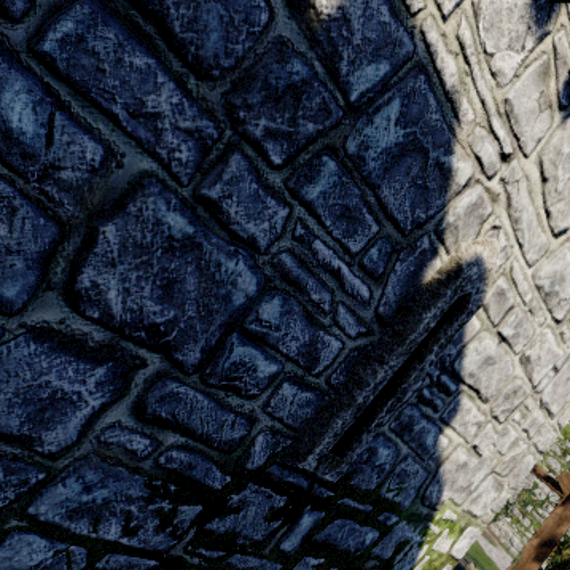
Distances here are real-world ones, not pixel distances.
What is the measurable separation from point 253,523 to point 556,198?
3.94 m

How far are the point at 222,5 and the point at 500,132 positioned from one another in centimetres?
257

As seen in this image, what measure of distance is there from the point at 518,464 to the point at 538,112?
522 centimetres

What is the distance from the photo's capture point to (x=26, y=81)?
79.2 inches

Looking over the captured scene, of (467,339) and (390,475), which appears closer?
(467,339)

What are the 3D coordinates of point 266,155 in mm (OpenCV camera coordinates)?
(-105, -752, 2831)

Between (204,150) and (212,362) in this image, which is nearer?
(204,150)

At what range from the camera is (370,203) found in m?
3.47

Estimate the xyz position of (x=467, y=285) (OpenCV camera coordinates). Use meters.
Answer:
(1.54, -0.02, 4.40)

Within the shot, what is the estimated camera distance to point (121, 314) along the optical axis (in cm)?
285

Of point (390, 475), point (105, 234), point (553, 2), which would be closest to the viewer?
point (105, 234)

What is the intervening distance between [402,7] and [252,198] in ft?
4.74

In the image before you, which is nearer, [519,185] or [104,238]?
[104,238]

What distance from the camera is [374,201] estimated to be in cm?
349

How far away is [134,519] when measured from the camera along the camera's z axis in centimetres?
374

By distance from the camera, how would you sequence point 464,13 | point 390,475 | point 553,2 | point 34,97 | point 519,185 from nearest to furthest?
1. point 34,97
2. point 464,13
3. point 553,2
4. point 519,185
5. point 390,475

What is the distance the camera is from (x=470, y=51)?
3.28 meters

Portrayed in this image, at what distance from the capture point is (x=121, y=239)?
262cm

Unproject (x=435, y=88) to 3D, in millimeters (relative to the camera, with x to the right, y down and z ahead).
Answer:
(1014, -1330, 3273)

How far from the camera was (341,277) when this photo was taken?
3688mm

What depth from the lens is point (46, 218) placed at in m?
2.36

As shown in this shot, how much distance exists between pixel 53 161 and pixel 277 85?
1214 millimetres

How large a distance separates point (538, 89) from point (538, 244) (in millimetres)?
1664
